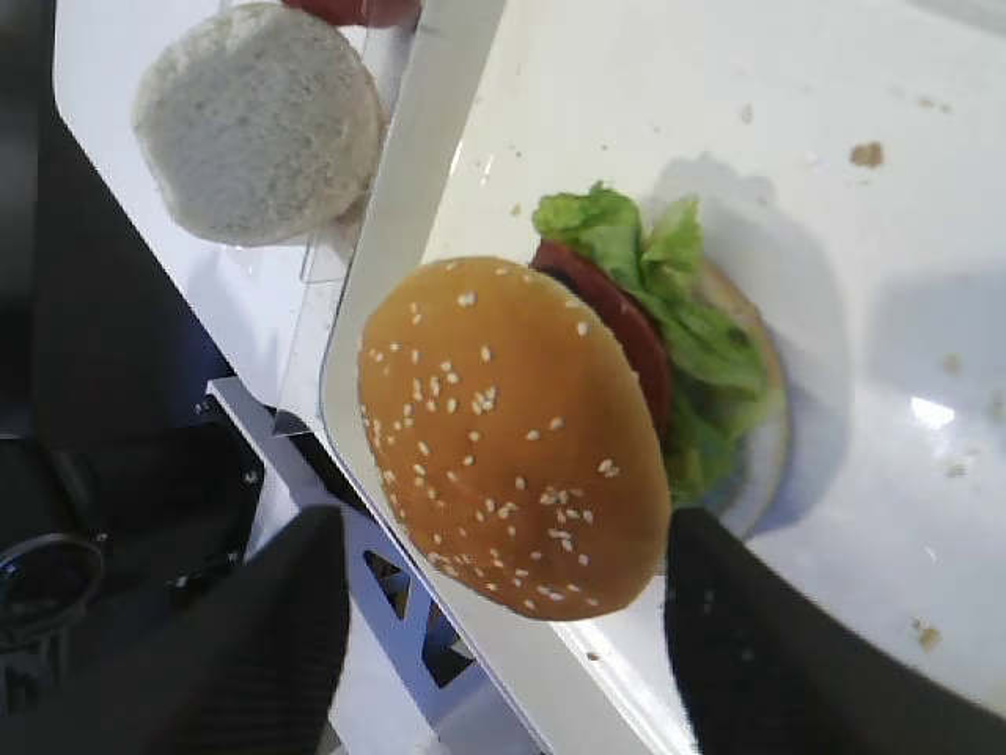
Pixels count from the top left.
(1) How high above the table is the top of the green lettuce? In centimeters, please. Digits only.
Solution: 3.9
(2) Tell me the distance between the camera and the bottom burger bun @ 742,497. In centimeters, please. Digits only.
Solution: 18.8
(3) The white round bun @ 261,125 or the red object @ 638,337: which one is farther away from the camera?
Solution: white round bun
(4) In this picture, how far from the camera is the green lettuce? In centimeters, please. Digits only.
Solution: 17.1
